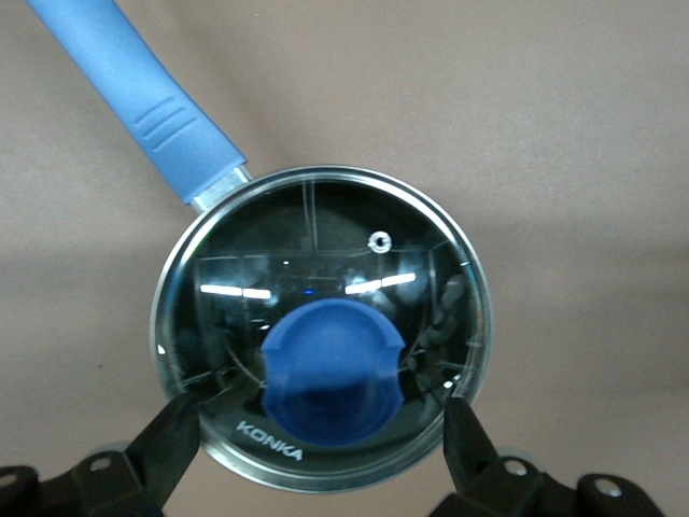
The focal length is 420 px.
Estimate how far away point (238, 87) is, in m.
0.273
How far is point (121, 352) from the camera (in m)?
0.287
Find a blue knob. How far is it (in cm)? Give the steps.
Position in the image: (334, 372)
Edges: (333, 298), (333, 447)
Size in the image = 447 - 298 = 149 px
True size ≈ 5.9 cm
Depth = focal length × true size / size in the image = 420 × 5.9 / 149 = 16.6 cm
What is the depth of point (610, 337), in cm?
32.0
